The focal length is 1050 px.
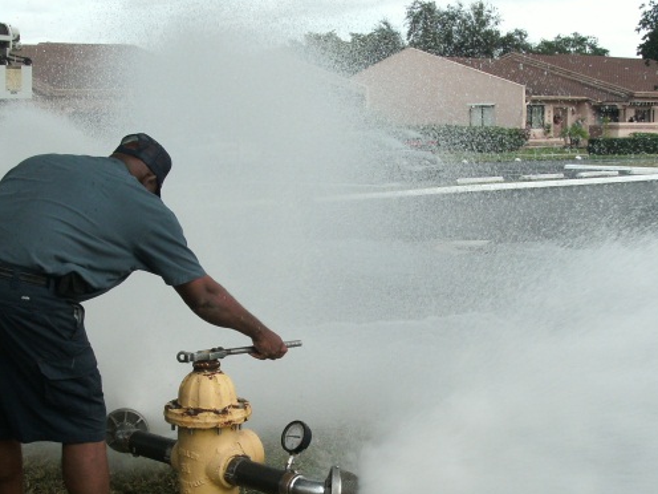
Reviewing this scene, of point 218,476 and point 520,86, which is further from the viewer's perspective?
point 520,86

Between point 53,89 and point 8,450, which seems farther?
point 53,89

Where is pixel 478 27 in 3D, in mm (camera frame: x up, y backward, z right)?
(11703, -56937, 7978)

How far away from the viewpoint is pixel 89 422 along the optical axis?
333cm

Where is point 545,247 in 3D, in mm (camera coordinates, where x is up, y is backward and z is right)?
(-9, -11628, 2397)

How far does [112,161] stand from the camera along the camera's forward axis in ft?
11.5

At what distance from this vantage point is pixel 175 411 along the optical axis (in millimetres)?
3606

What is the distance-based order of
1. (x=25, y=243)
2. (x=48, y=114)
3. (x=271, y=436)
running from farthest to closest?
(x=48, y=114) > (x=271, y=436) > (x=25, y=243)

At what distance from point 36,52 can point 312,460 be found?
3427cm

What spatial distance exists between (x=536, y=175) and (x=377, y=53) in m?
16.2

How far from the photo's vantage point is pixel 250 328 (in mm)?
3455

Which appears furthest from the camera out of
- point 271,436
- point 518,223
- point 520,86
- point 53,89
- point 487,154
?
point 520,86

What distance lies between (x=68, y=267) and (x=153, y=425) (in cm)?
199

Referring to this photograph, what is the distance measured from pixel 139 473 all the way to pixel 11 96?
563 cm

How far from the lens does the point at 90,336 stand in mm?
5671

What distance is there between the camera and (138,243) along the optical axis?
3.33m

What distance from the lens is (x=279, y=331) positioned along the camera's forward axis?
652 cm

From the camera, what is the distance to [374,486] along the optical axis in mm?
3443

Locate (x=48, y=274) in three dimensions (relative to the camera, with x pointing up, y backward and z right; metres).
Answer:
(-0.08, -3.18, -0.84)

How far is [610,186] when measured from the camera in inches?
914

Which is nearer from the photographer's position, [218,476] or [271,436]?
[218,476]

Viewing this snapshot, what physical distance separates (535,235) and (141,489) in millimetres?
9386

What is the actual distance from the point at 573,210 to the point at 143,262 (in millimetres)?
14775
